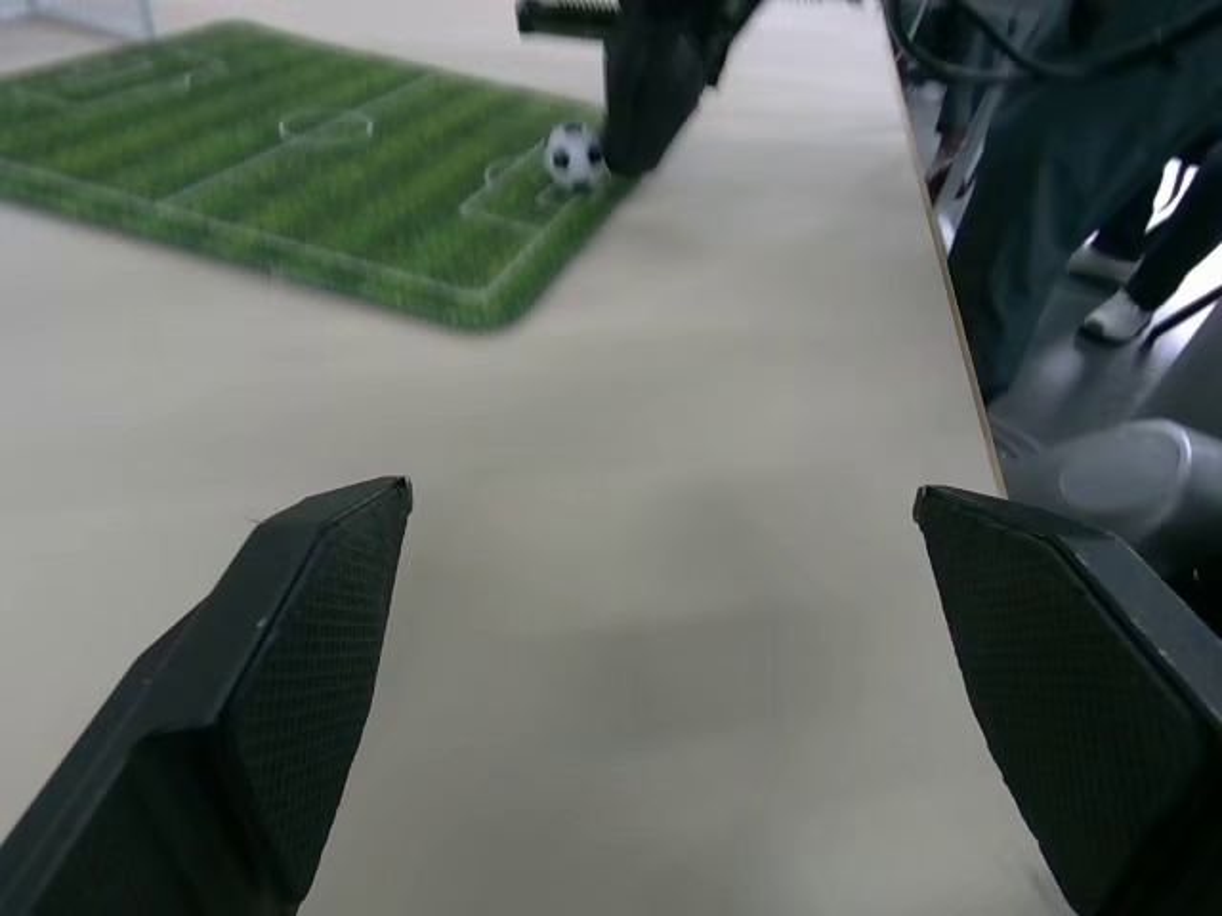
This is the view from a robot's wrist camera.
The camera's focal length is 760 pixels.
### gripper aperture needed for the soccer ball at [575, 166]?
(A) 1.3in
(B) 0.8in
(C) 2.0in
B

